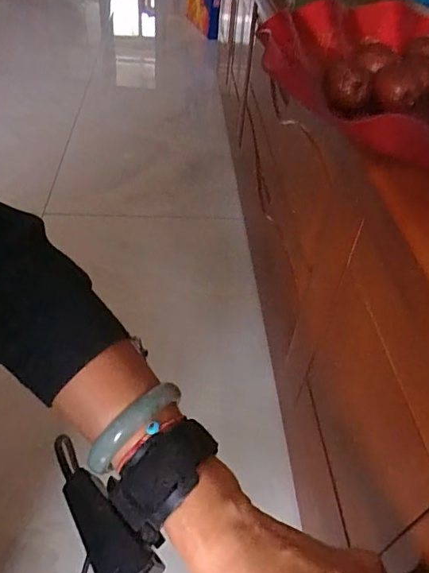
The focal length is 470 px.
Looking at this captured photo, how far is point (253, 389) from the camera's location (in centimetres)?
74.9

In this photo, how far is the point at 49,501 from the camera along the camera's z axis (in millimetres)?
533

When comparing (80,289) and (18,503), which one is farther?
(18,503)

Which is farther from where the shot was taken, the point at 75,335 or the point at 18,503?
the point at 18,503

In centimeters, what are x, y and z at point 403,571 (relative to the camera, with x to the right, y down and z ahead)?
(11.4, 17.1, 28.9)

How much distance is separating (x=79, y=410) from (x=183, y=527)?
0.087 metres

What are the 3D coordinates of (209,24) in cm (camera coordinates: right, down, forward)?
(-2.0, -99.2, 169.7)

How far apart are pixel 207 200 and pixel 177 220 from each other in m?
0.082

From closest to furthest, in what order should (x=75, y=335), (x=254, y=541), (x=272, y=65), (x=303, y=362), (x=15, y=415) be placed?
(x=254, y=541)
(x=75, y=335)
(x=272, y=65)
(x=303, y=362)
(x=15, y=415)

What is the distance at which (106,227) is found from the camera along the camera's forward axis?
0.909m

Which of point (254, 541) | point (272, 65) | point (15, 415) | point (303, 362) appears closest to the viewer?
point (254, 541)

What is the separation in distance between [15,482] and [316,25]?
0.574 m

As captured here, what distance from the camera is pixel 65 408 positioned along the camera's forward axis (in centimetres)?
27.9

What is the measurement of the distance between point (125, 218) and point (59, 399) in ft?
2.162

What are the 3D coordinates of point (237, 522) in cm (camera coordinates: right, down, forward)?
(1.3, 12.4, 25.4)

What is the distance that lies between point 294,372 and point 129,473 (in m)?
0.308

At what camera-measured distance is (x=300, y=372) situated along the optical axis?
512 millimetres

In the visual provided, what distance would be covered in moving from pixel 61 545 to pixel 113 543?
29.0 centimetres

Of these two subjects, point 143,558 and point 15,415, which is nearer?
point 143,558

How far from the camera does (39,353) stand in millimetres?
311

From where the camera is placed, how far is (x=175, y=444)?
26.2 cm

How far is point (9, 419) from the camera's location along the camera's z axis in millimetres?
600

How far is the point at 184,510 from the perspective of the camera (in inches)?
9.70
